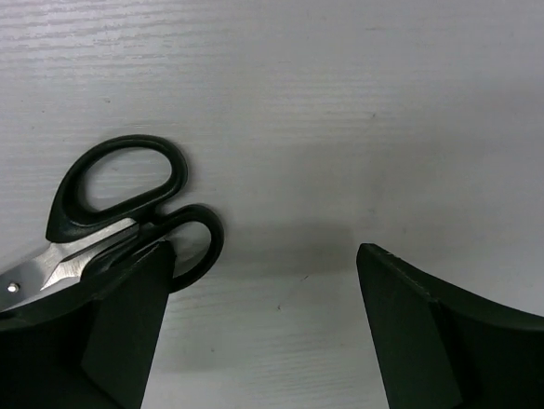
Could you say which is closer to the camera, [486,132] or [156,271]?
[156,271]

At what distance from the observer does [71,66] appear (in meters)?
0.13

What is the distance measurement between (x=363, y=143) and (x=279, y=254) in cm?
5.8

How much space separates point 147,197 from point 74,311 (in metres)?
0.07

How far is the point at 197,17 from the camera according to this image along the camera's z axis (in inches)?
5.13

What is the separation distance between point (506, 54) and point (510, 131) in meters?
0.03

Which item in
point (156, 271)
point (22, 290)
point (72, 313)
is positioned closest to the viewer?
point (72, 313)

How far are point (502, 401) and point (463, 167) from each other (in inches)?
4.51

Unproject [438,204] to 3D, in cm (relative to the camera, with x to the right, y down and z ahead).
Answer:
(7.2, 0.0, 16.0)

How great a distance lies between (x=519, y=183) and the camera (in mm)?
161

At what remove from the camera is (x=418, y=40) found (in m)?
0.14

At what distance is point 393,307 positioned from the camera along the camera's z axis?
107mm

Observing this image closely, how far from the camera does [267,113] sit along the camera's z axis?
142 mm

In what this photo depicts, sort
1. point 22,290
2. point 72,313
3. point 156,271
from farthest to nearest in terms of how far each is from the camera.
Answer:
point 22,290 → point 156,271 → point 72,313

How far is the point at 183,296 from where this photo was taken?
159 mm

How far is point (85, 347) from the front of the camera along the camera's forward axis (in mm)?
78

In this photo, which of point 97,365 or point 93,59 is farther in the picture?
point 93,59

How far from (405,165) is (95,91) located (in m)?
0.13

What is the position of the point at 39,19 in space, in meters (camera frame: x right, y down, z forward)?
(-0.082, -0.065, 0.125)

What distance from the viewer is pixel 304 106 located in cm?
14.3

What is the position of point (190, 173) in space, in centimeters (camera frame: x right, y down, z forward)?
(-3.3, -1.2, 14.5)

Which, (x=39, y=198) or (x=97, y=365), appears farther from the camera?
(x=39, y=198)

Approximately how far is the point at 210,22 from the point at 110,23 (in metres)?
0.04
